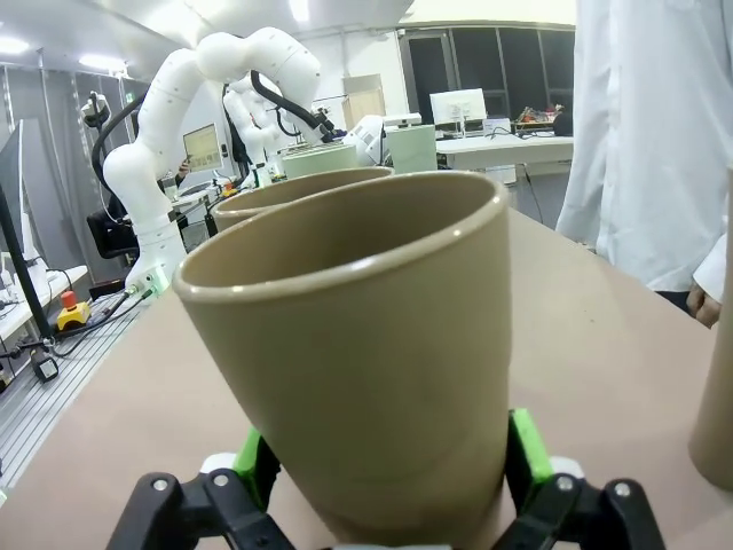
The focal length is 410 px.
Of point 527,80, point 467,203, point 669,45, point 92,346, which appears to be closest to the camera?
point 467,203

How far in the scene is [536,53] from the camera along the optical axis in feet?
19.34

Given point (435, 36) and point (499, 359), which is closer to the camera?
point (499, 359)

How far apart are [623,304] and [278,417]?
14.51 inches

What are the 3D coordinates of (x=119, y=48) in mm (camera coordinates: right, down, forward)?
(-3001, -2907, 3722)

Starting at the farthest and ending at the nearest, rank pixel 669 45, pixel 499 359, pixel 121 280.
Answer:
pixel 121 280 > pixel 669 45 > pixel 499 359

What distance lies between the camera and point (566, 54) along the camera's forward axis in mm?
5883

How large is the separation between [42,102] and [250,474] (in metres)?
5.03

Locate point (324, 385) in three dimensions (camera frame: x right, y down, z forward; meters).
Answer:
(-0.008, 0.017, 0.071)

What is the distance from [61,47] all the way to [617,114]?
4979 millimetres

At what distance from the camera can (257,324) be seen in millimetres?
67

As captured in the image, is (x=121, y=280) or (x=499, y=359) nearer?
(x=499, y=359)

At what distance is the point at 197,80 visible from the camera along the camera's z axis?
788mm

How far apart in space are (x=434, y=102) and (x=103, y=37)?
4.22 metres

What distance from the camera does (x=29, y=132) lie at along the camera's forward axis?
9.567ft

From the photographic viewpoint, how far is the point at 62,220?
3.60 m

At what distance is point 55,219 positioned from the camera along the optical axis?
3.48 meters

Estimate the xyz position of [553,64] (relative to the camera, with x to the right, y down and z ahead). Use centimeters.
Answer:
(327.3, -393.9, 596.1)

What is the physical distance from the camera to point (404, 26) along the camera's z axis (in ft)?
18.57

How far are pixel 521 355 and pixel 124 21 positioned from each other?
4.80 meters

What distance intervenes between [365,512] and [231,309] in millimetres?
63

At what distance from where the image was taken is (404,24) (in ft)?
18.46
